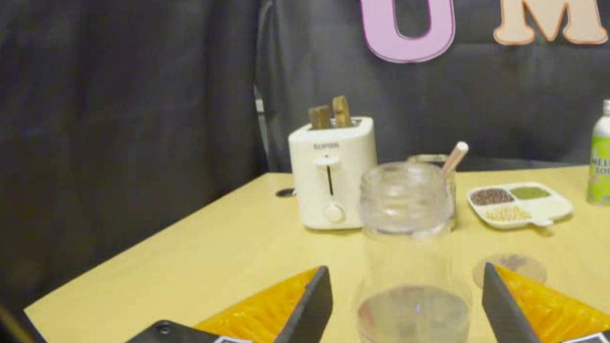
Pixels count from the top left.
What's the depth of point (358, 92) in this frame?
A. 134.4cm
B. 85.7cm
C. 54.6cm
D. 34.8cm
B
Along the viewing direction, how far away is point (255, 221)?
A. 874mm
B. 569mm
B
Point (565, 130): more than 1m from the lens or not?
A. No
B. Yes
A
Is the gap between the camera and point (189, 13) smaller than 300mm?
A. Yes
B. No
B
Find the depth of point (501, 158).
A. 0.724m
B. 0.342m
A
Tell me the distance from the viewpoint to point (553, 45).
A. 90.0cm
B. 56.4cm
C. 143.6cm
B
